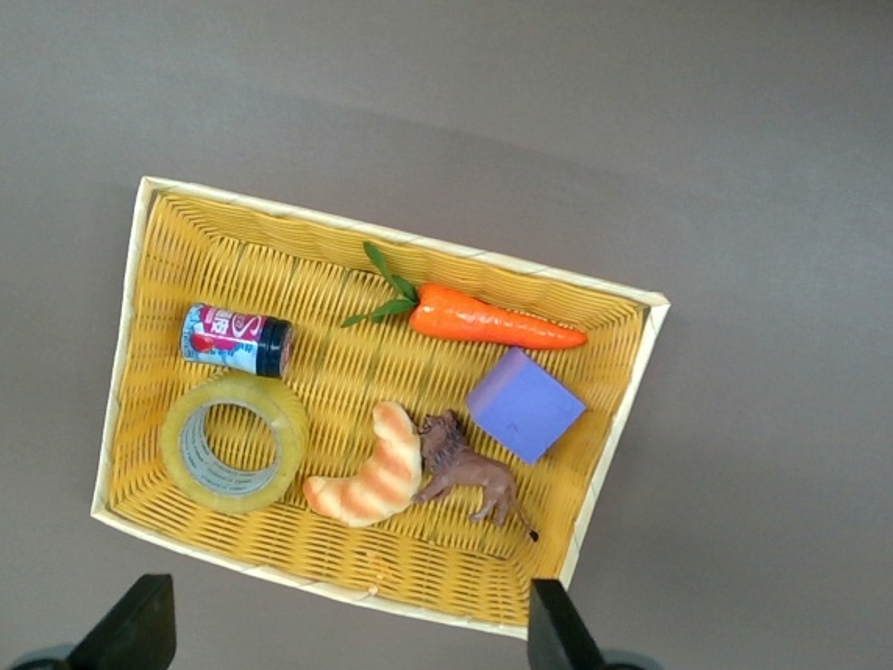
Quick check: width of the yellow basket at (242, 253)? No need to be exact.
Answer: 38 cm
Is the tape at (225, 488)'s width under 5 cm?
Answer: no
